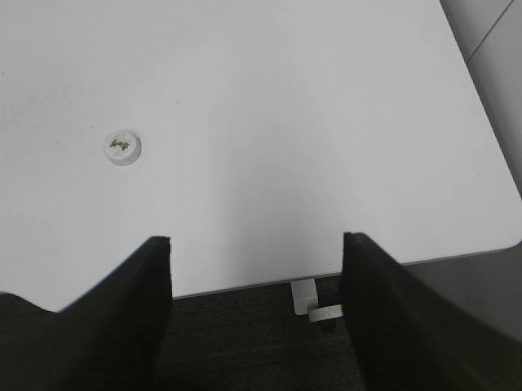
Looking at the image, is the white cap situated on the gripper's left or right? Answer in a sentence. I'd say left.
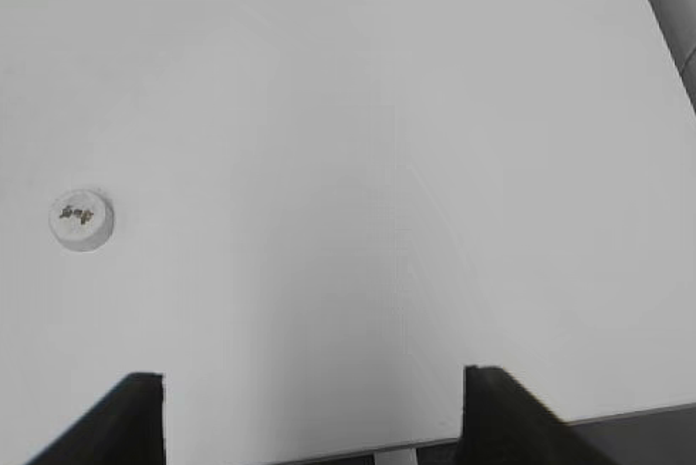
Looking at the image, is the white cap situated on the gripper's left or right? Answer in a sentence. I'd say left.
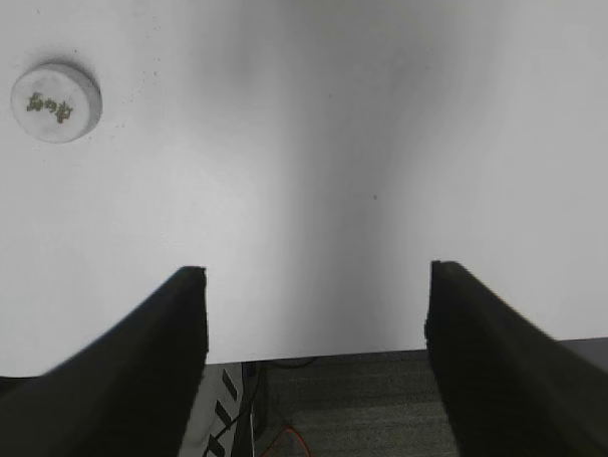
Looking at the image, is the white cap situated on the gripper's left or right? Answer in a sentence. I'd say left.
